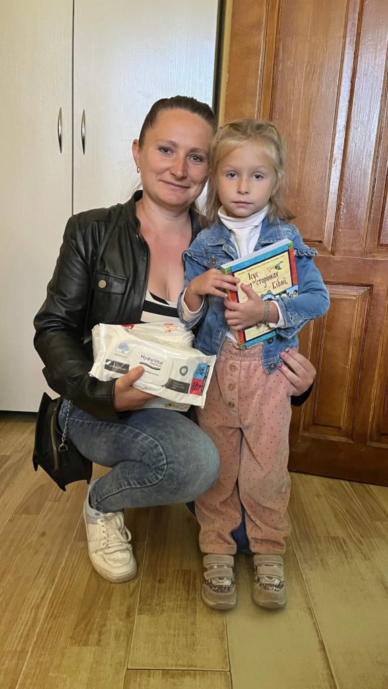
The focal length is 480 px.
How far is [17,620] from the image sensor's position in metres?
1.02

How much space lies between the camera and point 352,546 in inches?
53.9

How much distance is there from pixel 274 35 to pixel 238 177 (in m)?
0.84

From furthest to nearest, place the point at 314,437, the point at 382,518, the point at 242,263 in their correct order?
the point at 314,437, the point at 382,518, the point at 242,263

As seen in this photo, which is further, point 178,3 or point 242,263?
point 178,3

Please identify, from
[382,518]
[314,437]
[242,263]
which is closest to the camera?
[242,263]

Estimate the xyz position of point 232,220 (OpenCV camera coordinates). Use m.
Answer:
(0.09, -0.29, 1.14)

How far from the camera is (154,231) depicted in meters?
1.26

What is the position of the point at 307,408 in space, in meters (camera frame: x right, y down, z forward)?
(0.43, 0.24, 1.82)

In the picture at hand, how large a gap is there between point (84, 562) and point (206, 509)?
1.11 ft

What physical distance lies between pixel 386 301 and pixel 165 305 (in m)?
0.89

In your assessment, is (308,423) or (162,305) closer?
(162,305)

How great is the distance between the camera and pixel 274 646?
997 millimetres

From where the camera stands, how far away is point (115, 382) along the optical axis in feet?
3.34

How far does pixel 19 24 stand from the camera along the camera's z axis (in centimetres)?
188

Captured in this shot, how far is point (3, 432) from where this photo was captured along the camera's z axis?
6.78 ft

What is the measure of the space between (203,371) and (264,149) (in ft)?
1.68

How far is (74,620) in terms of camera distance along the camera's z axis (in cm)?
104

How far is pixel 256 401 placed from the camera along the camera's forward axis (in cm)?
116

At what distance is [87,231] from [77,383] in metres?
0.39

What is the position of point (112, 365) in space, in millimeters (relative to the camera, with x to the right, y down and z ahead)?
(-170, 44, 1007)

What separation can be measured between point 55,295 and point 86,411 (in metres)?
0.30

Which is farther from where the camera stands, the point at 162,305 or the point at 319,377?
the point at 319,377
